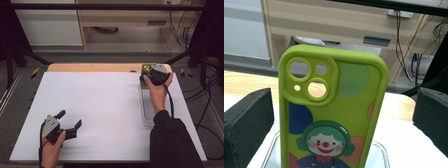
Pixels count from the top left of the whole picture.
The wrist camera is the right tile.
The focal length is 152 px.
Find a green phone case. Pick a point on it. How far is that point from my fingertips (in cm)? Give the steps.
Where the fingertips would meet: at (341, 95), depth ≈ 11.2 cm
Green phone case: at (332, 112), depth ≈ 11.6 cm
Forward = object depth - fingertip depth = 11.6 - 11.2 = 0.4 cm
Right of the fingertips ≈ -0.7 cm
Down from the fingertips ≈ 1.3 cm
Distance = √(forward² + right² + down²) = √(0.4² + (-0.7)² + 1.3²) = 1.5 cm
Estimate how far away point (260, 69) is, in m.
1.441
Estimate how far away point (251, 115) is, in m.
0.070
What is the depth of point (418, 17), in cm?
109.1
